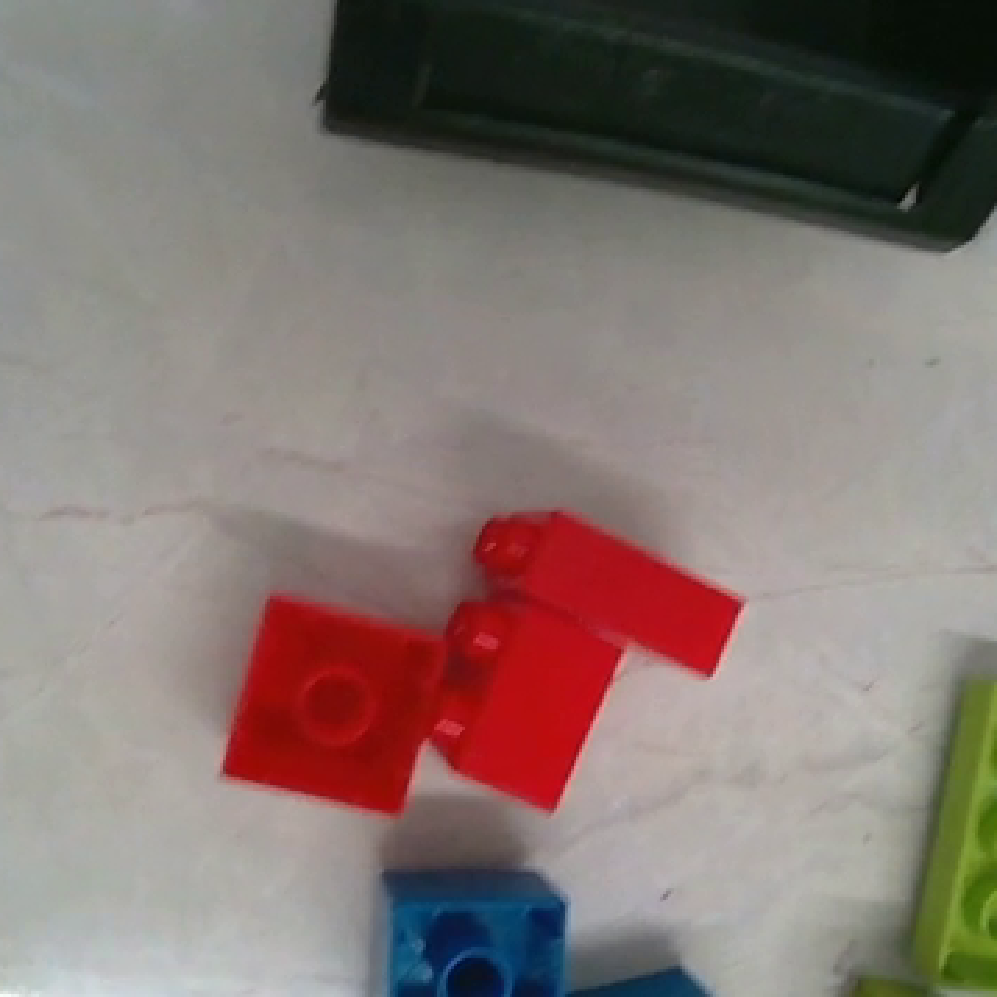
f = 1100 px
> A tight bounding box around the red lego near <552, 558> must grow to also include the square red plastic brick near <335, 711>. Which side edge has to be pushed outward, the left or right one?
Left
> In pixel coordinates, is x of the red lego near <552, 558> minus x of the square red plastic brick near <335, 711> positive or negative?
Positive
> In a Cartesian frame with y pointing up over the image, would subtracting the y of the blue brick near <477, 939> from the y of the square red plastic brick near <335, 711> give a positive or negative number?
Positive
